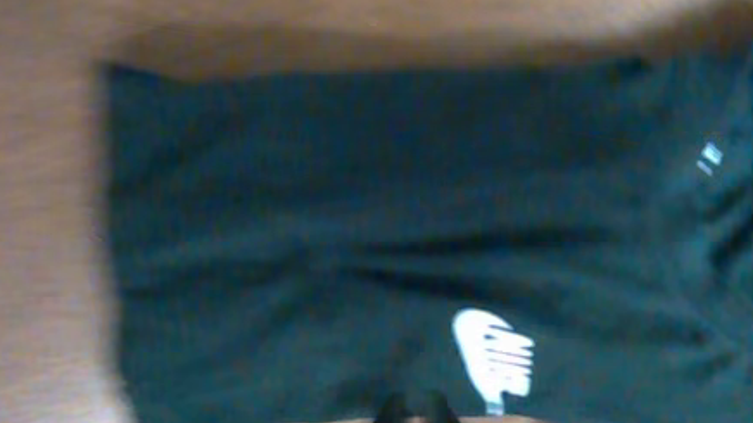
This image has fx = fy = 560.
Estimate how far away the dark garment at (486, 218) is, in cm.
21.7
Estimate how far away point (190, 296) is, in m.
0.209
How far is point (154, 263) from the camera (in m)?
0.207
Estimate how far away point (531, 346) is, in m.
0.214
